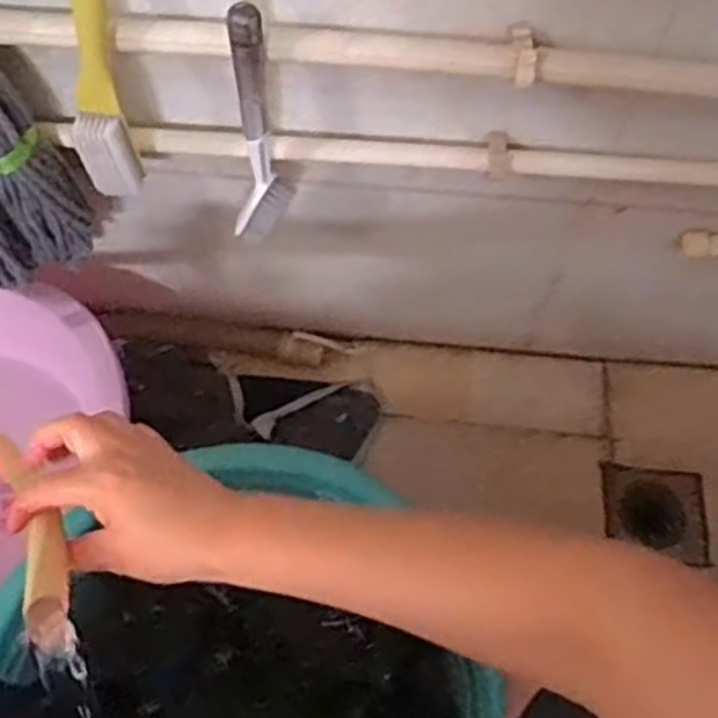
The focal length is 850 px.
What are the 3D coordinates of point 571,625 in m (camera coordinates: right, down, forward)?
(0.092, 0.115, 0.389)

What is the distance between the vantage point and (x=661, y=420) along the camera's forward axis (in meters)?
1.026

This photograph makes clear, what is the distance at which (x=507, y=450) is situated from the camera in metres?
1.020

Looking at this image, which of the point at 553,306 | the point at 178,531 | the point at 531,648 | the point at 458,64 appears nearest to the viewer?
the point at 531,648

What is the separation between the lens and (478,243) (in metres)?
0.865

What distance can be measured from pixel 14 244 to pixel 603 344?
665mm

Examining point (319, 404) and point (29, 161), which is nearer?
point (29, 161)

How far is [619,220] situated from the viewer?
81.4 centimetres

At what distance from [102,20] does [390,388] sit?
568 millimetres

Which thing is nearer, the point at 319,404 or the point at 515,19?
the point at 515,19

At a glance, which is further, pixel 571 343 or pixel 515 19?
pixel 571 343

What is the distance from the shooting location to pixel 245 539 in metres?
0.463

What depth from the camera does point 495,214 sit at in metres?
0.816

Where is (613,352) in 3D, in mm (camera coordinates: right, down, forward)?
(303, -9, 1031)

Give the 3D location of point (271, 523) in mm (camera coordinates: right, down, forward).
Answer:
(-46, 86, 462)

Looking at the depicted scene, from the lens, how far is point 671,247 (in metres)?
0.832

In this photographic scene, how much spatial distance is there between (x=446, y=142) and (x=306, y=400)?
1.286 feet

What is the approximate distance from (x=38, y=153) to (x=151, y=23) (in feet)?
0.496

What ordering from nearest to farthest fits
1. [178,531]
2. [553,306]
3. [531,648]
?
[531,648] → [178,531] → [553,306]

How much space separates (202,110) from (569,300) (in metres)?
0.474

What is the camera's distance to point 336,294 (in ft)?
3.137

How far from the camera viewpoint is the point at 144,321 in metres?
0.980

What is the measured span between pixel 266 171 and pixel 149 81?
123mm
